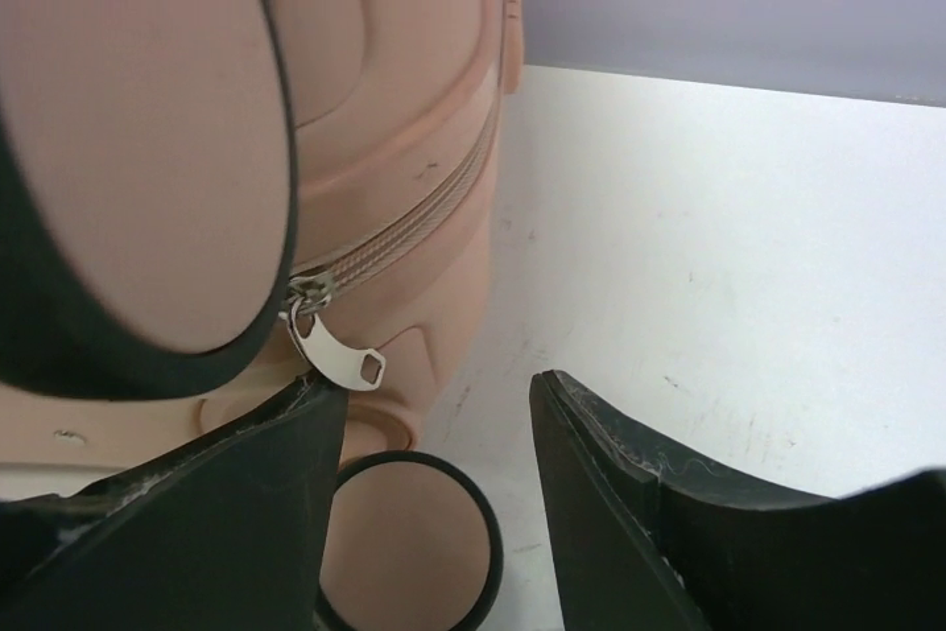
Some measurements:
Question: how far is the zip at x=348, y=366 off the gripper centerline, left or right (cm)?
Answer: Roughly 2.1 cm left for the zip at x=348, y=366.

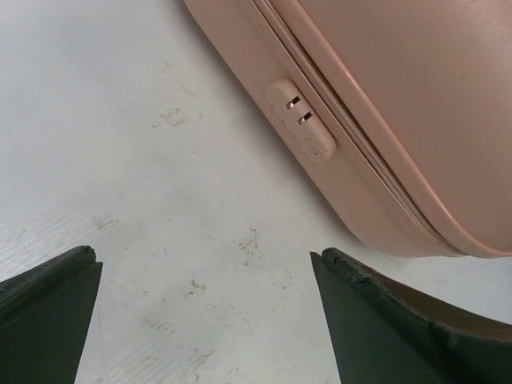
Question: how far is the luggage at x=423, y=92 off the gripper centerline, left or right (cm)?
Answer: Roughly 13.9 cm right for the luggage at x=423, y=92.

